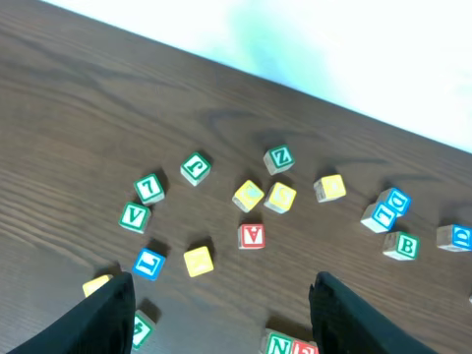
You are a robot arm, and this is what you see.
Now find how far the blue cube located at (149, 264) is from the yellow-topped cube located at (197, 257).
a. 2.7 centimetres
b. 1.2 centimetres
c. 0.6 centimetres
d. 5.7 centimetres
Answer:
d
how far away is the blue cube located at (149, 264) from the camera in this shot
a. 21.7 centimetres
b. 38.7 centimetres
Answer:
b
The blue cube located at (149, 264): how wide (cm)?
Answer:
3.2 centimetres.
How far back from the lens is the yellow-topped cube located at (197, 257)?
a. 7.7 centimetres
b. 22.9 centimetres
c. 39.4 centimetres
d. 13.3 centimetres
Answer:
c
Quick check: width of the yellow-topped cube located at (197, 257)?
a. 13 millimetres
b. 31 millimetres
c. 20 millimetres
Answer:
b
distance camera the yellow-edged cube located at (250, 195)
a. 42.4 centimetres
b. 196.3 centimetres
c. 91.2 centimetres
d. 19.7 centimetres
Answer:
a
